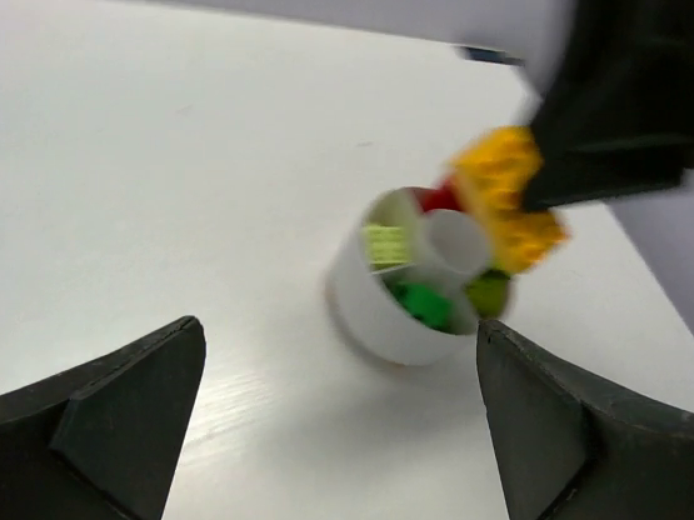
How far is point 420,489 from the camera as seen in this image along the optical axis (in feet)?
1.310

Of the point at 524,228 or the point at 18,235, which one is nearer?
the point at 524,228

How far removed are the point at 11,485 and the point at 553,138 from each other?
22.3 cm

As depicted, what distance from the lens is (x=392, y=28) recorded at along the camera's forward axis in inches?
28.78

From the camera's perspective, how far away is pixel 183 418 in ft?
0.432

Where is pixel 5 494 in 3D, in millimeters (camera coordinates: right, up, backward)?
(-47, -32, -66)

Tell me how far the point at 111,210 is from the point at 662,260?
0.756 meters

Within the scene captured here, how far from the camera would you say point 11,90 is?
43.4cm

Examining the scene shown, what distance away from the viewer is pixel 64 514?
3.12 inches

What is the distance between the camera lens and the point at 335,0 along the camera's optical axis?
663 mm

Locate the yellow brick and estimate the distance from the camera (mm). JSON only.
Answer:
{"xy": [500, 169], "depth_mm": 227}

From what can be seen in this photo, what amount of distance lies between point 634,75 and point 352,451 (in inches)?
12.64

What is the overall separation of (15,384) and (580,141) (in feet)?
1.214

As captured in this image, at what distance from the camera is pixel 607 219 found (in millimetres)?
702

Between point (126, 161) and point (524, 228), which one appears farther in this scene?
point (126, 161)

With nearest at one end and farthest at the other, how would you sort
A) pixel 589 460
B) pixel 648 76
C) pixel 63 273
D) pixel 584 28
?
pixel 589 460, pixel 648 76, pixel 584 28, pixel 63 273

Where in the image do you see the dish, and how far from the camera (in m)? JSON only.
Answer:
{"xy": [372, 306], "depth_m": 0.402}

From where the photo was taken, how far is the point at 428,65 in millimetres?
711

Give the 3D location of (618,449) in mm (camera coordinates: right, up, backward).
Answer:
(38, -26, -66)
